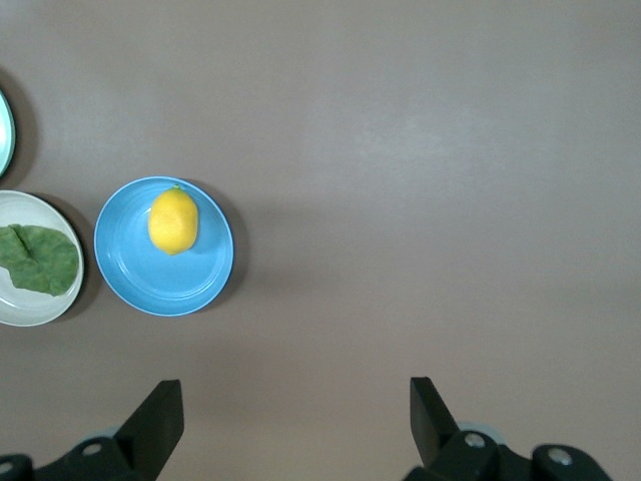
Would recording the width of the lemon in place of the width of the blue plate at x=163, y=285 overestimate or underestimate the true width of the blue plate at x=163, y=285? Format: JSON
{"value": "underestimate"}
If the length of the blue plate at x=163, y=285 is found by multiplying the length of the lemon by some factor, would a factor bigger than 1 be wrong? Format: JSON
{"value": "no"}
Is the strip of image to the left of the lemon narrower than the strip to its right? Format: JSON
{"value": "yes"}
